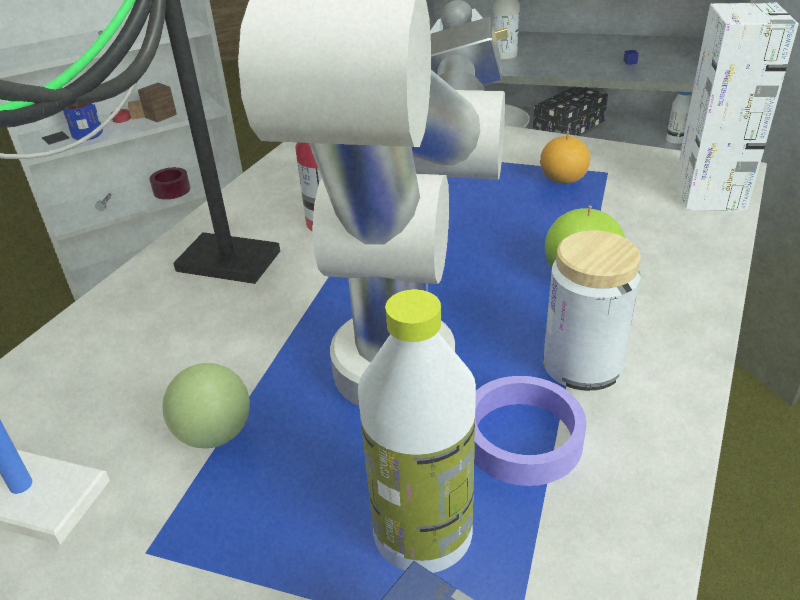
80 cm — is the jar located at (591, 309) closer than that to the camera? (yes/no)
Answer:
yes
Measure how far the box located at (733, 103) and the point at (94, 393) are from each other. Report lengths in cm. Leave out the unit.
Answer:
68.9
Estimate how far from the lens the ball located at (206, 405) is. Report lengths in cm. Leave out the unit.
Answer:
55.1
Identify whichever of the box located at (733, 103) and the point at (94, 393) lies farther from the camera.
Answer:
box located at (733, 103)
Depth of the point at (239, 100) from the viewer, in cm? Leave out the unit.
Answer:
330.1
